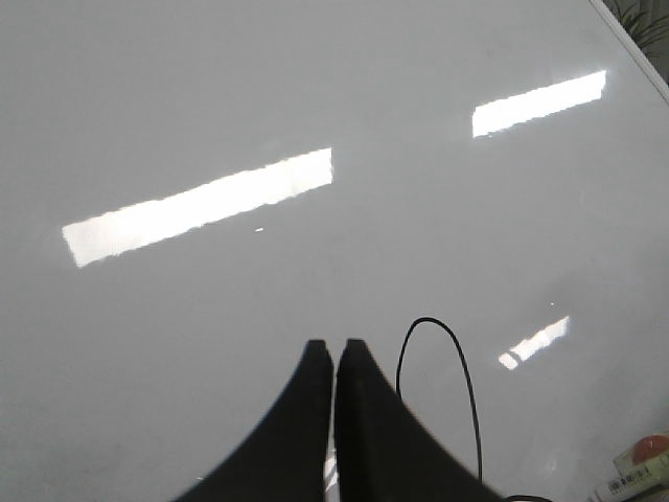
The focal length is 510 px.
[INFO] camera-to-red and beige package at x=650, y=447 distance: 13 inches
